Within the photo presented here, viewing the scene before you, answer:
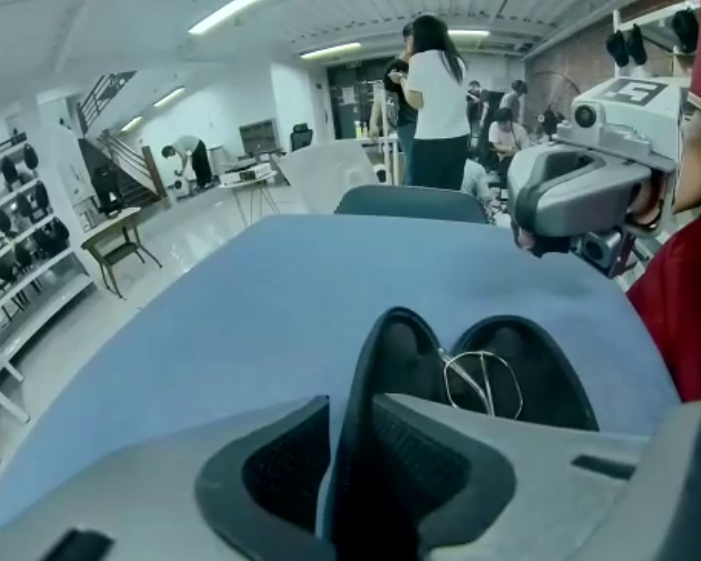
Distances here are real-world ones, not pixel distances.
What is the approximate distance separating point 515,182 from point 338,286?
0.660 ft

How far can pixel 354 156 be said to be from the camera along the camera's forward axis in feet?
2.764

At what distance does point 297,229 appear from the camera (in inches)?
15.93

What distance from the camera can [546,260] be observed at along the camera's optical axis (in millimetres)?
264

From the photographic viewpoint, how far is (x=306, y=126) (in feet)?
13.956

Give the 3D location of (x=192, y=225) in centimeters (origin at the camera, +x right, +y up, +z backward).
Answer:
(-242.6, 86.3, -312.1)

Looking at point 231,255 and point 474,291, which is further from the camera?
point 231,255

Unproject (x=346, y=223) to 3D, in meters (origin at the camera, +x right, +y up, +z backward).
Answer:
(-0.007, 0.101, -0.402)

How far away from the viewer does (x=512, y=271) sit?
0.844 ft

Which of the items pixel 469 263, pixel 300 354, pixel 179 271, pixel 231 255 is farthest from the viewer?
pixel 179 271

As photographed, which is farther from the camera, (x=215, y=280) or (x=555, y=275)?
(x=215, y=280)

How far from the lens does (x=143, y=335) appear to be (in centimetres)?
22.5

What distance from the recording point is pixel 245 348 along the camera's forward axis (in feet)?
0.686

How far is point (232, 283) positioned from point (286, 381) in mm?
178

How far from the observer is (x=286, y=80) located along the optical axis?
379.1cm

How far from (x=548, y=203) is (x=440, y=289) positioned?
0.162 meters

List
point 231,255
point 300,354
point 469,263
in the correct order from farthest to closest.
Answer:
point 231,255
point 469,263
point 300,354

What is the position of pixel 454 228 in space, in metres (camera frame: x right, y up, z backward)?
(0.166, 0.084, -0.351)

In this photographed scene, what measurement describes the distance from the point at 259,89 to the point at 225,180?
11.705ft

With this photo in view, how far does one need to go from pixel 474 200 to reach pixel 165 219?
479.9 cm

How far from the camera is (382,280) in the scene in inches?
10.70

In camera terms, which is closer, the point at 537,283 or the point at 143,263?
the point at 537,283

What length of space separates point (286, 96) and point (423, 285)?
5442mm
